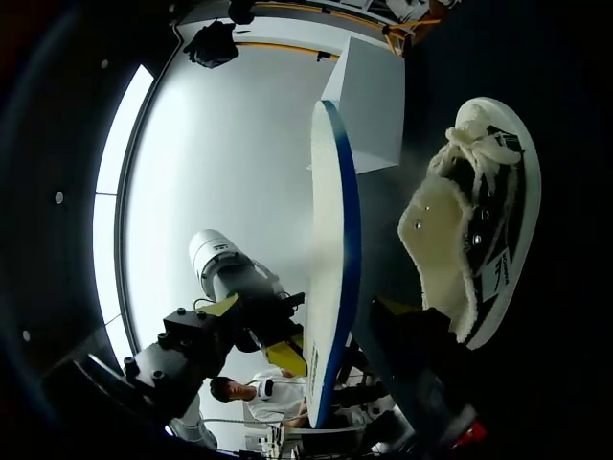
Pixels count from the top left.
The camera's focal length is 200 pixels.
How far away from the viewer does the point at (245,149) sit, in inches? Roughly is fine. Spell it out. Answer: Fifty-six inches
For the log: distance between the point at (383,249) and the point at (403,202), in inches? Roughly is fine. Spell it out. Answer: Four inches
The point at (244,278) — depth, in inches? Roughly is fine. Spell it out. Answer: Ten inches
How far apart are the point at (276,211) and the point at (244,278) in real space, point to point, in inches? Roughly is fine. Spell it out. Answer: Fifty inches
